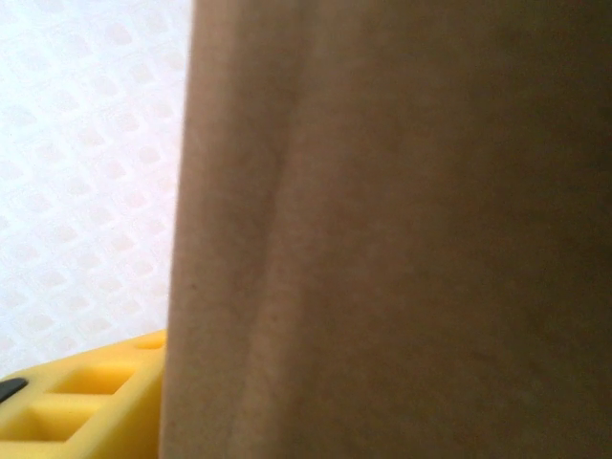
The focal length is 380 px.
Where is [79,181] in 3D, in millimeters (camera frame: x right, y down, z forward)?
(-283, -59, 467)

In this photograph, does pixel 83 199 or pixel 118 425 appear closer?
pixel 118 425

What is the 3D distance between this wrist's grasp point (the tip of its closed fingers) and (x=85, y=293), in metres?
0.519

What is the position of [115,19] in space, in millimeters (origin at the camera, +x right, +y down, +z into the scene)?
(-223, -245, 436)

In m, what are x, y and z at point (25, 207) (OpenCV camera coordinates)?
(-0.336, -0.024, 0.445)

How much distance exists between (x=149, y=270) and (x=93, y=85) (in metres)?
0.257

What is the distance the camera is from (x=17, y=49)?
0.399 meters

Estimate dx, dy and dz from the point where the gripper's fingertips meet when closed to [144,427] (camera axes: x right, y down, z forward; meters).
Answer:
(-0.024, -0.001, -0.042)

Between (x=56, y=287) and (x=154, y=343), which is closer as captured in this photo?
(x=154, y=343)

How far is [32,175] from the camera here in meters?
0.439

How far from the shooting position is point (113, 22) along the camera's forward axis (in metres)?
0.436

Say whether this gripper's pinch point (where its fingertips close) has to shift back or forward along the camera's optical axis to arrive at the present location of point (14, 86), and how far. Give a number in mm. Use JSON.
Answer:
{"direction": "forward", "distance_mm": 311}

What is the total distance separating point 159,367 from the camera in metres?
0.067

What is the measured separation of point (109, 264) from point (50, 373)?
1.677ft

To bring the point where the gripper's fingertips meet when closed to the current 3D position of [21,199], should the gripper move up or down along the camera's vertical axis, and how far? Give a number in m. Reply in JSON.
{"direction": "up", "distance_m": 0.064}

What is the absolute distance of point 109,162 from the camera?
1.569ft

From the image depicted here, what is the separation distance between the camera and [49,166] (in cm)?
44.5

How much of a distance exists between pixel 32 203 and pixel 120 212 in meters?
0.098

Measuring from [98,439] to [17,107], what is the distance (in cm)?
49.5

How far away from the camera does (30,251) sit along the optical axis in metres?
0.462

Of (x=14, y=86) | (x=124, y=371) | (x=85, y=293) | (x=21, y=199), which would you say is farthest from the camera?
(x=85, y=293)

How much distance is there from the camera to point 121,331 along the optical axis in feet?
1.828

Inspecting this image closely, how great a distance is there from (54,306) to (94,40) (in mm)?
342

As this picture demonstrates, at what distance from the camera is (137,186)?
1.660 ft

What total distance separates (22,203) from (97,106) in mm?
145

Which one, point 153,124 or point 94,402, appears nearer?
point 94,402

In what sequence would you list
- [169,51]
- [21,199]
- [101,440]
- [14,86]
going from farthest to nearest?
[169,51] > [21,199] > [14,86] > [101,440]
